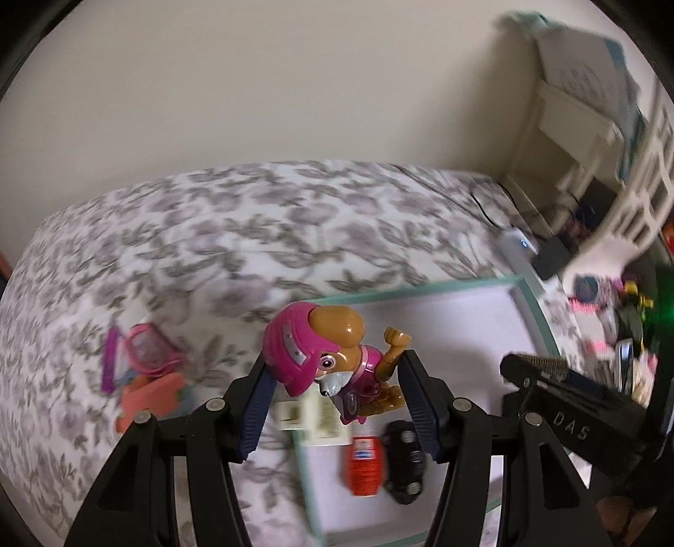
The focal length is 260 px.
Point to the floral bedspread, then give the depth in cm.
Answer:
[210, 236], 31.3 cm

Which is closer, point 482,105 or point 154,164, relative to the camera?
point 482,105

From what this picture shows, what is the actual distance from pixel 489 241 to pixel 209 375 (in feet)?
1.333

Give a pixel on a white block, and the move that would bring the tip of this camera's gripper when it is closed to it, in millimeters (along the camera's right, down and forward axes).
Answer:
(311, 417), offset (-17, 58, 39)

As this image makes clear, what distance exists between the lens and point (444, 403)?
7.4 centimetres

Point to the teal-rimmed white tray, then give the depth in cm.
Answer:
[421, 290], 25.2 cm

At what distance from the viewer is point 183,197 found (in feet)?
1.205

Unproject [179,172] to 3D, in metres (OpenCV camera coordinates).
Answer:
(-0.323, -0.240, 0.421)

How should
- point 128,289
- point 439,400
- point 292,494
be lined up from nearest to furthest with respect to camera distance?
1. point 439,400
2. point 292,494
3. point 128,289

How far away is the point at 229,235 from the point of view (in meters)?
0.314

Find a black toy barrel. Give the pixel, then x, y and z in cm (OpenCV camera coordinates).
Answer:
(404, 463), at (5.2, 13.2, 15.8)

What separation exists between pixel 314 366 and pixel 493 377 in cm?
22.8

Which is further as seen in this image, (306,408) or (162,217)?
(162,217)

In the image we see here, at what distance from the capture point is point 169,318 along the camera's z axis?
245 millimetres

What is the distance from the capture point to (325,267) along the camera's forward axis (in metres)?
0.293

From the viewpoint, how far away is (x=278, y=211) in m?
0.346

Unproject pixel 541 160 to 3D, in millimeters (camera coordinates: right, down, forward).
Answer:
(508, -318, 426)

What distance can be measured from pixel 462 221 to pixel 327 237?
21.6cm

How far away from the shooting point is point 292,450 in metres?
0.186

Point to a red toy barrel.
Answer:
(364, 467)

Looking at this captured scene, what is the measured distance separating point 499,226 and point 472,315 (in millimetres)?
177

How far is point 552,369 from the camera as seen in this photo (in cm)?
14.5
